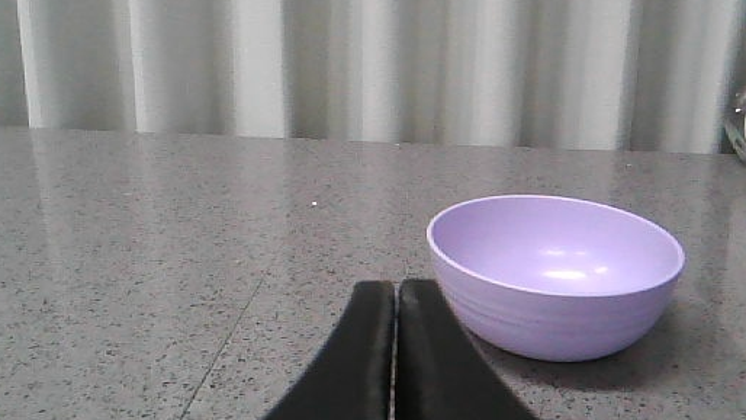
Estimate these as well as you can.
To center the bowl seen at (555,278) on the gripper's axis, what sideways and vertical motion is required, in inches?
right by 3.8 inches, then down by 6.1 inches
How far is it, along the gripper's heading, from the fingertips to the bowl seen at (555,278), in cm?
27.7 centimeters
